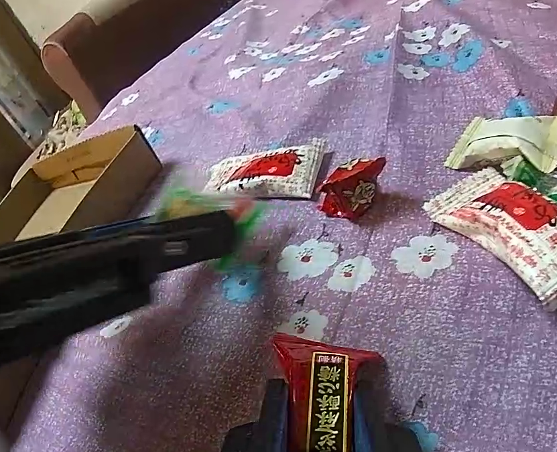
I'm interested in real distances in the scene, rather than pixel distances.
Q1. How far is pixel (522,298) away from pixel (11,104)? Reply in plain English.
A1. It's about 352.3 cm.

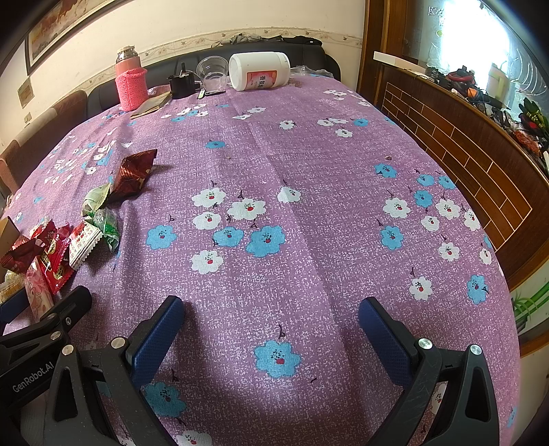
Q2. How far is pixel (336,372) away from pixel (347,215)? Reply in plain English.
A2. It's about 10.9 cm.

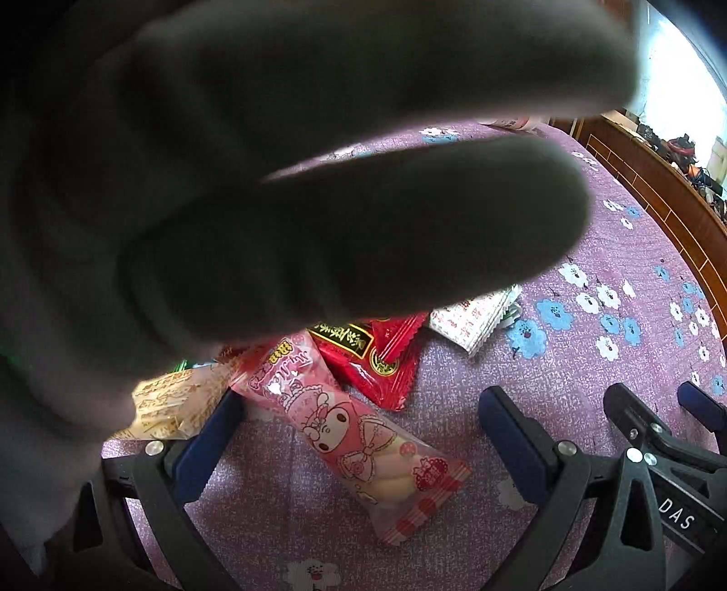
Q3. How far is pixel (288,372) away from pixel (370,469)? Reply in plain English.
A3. It's about 4.3 cm.

